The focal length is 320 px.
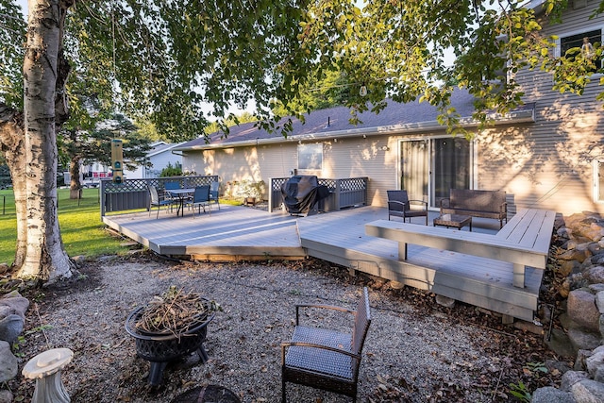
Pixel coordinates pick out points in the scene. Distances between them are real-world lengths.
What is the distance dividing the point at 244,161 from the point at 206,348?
464 inches

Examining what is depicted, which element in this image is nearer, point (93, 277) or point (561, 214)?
point (93, 277)

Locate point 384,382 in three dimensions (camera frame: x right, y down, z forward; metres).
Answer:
(0.63, 1.38, 2.41)

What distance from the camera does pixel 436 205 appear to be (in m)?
8.50

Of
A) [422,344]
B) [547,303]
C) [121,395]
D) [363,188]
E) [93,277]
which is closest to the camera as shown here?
[121,395]

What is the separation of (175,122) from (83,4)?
2.10 m

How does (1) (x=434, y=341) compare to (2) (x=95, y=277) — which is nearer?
(1) (x=434, y=341)

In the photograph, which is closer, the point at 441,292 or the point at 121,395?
the point at 121,395

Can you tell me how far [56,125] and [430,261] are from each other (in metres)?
5.57

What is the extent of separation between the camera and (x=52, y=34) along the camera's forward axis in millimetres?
3975

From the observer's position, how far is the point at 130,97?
21.1 ft

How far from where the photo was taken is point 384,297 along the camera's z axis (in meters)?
4.01

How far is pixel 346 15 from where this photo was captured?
11.4ft

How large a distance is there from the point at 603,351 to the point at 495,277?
1.39 m

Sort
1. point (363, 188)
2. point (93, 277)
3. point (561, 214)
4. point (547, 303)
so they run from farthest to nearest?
point (363, 188) > point (561, 214) > point (93, 277) > point (547, 303)

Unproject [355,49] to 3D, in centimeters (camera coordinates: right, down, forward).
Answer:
(84, -238, 496)

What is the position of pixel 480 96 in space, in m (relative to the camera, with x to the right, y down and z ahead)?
(2.27, -1.33, 4.02)

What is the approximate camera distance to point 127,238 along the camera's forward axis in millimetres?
7387

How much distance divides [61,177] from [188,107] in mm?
28398

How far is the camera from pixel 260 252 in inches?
212

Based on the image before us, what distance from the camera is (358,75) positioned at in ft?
14.2

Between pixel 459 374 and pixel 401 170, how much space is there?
23.6 ft

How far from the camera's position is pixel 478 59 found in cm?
371
